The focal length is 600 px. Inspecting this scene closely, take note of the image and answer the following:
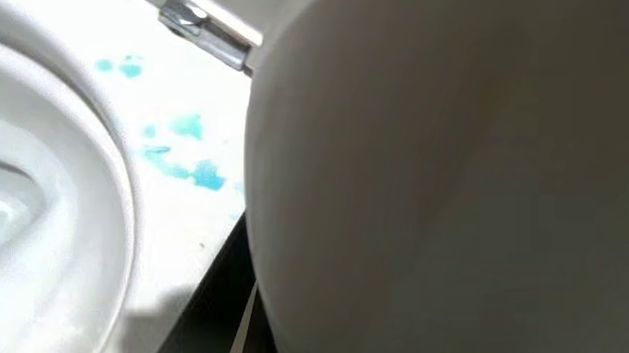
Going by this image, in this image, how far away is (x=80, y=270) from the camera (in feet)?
1.436

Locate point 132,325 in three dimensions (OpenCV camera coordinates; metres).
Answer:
(-0.106, 0.088, 0.350)

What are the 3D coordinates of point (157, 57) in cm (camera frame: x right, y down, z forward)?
(-9.3, -7.1, 37.5)

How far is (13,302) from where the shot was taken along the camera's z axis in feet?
1.512

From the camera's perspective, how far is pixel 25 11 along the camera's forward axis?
0.360 metres

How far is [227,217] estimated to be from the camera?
0.374 m

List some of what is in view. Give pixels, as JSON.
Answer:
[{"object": "cleaner", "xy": [528, 221]}]

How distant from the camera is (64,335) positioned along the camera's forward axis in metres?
0.424

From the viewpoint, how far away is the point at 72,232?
0.457m

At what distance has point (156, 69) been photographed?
0.374 meters

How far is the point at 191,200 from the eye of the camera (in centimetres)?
36.9

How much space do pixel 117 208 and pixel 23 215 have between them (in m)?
0.146
